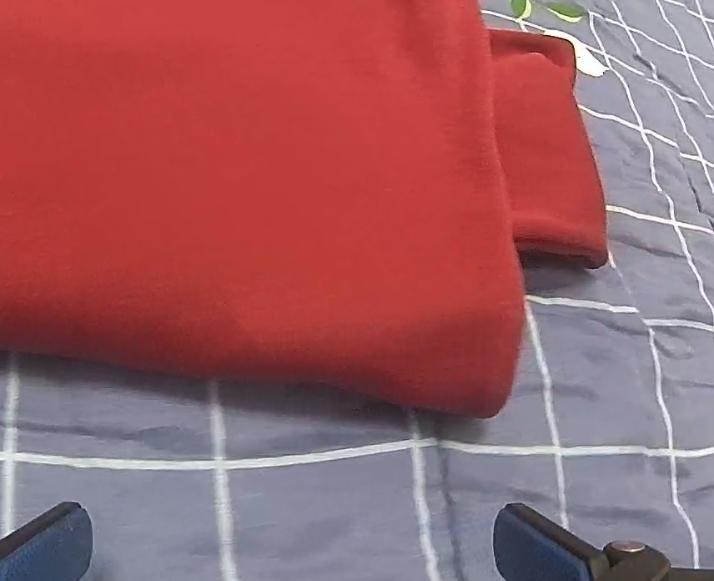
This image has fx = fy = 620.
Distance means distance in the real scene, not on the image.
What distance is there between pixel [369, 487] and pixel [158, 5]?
approx. 23.1 centimetres

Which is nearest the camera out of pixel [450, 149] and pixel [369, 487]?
pixel [369, 487]

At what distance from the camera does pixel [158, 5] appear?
approx. 26.2 centimetres

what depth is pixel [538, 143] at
approx. 26.3 centimetres

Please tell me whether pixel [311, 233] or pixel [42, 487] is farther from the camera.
pixel [311, 233]

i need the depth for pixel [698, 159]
approx. 36.5 centimetres

